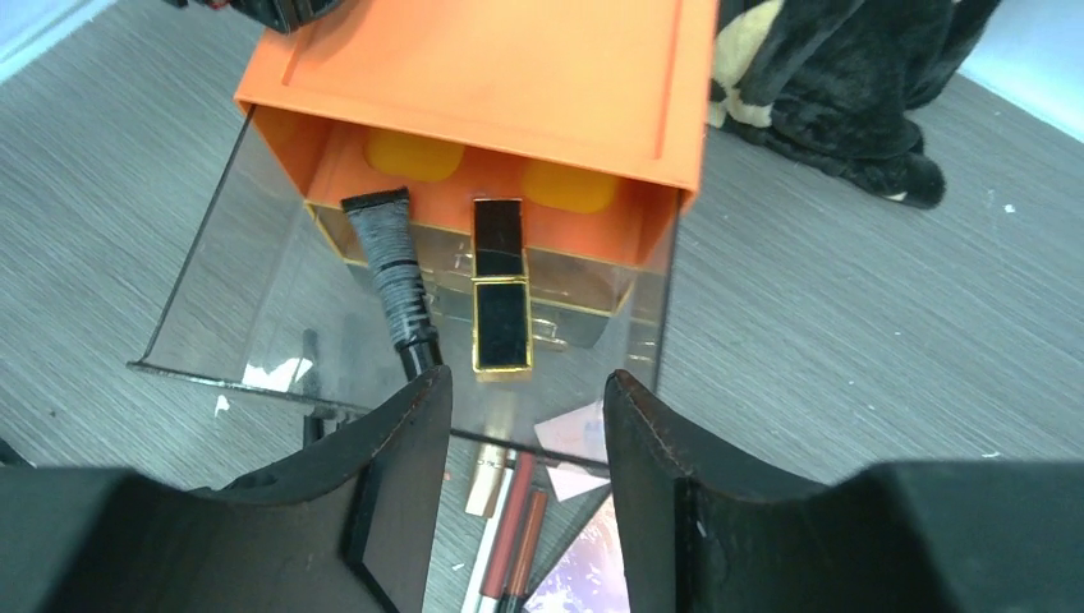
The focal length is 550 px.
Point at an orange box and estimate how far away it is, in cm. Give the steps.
Location: (464, 98)
Endpoints: (261, 134), (703, 134)
Size in pixels = 703 − 261 = 442 px
Physical size ≈ 16.2 cm
Depth = focal length × physical size / size in pixels = 550 × 16.2 / 442 = 20.2 cm
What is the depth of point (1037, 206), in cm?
45.7
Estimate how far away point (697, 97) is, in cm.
19.8
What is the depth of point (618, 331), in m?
0.397
